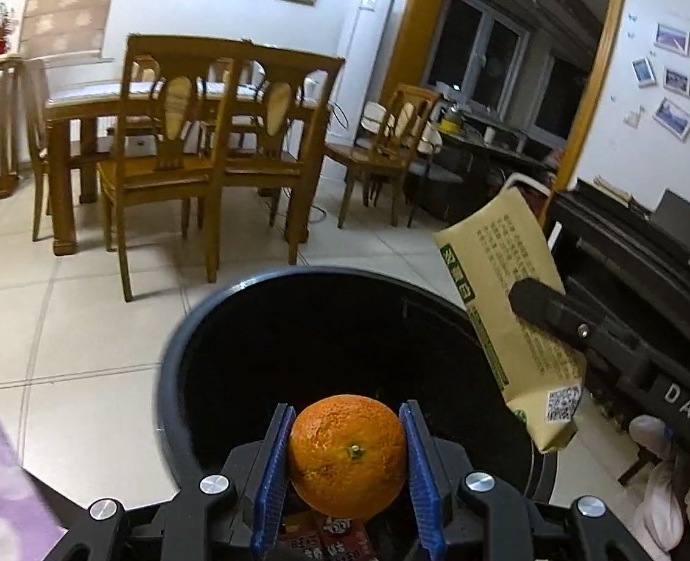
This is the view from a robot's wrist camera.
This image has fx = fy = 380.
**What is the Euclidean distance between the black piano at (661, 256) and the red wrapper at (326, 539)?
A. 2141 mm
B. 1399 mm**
B. 1399 mm

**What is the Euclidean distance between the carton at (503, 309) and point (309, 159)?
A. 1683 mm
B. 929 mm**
A. 1683 mm

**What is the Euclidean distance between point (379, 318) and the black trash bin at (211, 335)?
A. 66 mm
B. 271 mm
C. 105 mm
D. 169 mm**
D. 169 mm

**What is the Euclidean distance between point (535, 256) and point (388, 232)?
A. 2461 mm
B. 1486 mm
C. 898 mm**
A. 2461 mm

